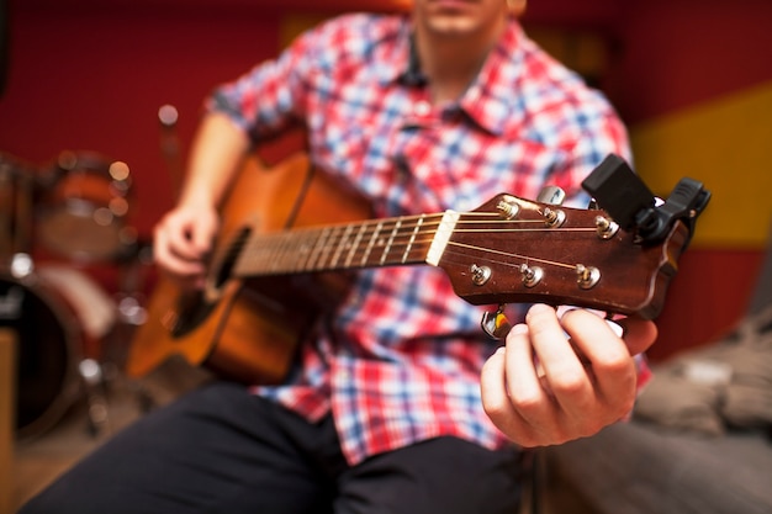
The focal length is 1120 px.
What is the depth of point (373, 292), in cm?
129.7
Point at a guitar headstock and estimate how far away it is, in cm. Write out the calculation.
Pixel: (555, 258)
Opposite edges: (434, 245), (676, 270)
Size in pixels = sqrt((676 - 434)**2 + (270 - 245)**2) = 243 px
True size ~ 20.3 cm
Depth = focal length * true size / size in pixels = 1120 * 20.3 / 243 = 93.6 cm
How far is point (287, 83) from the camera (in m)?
1.509
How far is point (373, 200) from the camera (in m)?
1.328
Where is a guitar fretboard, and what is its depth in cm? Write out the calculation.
Pixel: (339, 247)
Opposite edges: (238, 259), (435, 232)
Size in pixels = sqrt((435 - 238)**2 + (259 - 232)**2) = 199 px
True size ~ 20.6 cm
Depth = focal length * true size / size in pixels = 1120 * 20.6 / 199 = 115.9 cm
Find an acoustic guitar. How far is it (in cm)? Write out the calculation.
Pixel: (339, 237)
Opposite edges: (152, 296), (685, 237)
Size in pixels = sqrt((685 - 152)**2 + (296 - 237)**2) = 536 px
True size ~ 59.9 cm
Depth = focal length * true size / size in pixels = 1120 * 59.9 / 536 = 125.2 cm
